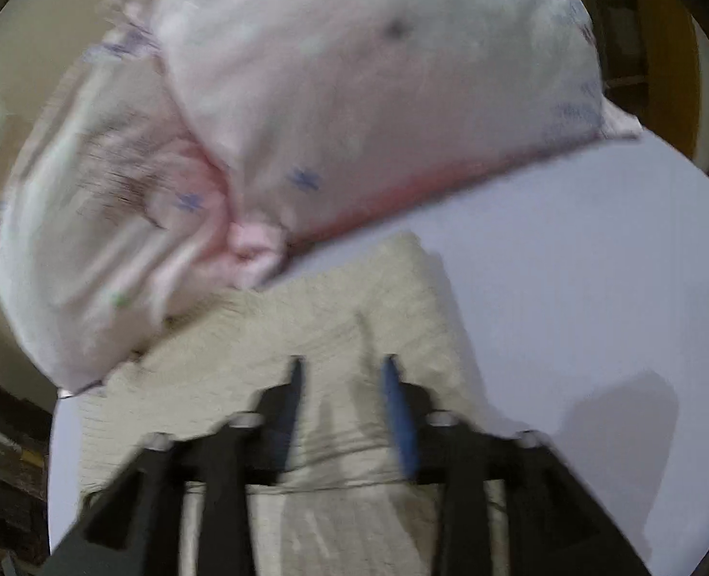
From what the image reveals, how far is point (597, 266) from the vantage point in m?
0.151

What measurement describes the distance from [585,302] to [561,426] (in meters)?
0.078

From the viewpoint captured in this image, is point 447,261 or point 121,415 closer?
point 447,261

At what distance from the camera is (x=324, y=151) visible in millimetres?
207

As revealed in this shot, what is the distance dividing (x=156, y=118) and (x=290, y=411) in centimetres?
28.1

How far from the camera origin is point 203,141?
0.758 feet

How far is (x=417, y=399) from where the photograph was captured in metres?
0.091

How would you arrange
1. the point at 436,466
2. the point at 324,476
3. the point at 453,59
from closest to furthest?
1. the point at 436,466
2. the point at 324,476
3. the point at 453,59

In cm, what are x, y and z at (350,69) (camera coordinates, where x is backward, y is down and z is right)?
(-16.2, -14.9, -0.1)

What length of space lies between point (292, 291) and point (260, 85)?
16.6cm

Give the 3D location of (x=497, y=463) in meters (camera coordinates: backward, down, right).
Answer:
(-0.064, 0.048, 0.040)

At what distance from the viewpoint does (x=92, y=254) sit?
0.708 ft

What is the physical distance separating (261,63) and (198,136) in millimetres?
111

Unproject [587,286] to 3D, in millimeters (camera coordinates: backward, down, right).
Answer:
(-147, -2, 151)

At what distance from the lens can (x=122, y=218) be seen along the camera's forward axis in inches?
8.51

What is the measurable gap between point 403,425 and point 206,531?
0.062 meters

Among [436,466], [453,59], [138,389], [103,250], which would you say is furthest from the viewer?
[138,389]

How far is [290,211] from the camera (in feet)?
0.814

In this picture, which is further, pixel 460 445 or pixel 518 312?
pixel 518 312

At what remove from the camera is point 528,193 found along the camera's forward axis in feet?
0.711

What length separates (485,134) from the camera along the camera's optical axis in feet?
0.695

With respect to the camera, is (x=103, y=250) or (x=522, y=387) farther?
(x=103, y=250)

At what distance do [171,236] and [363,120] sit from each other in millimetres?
204
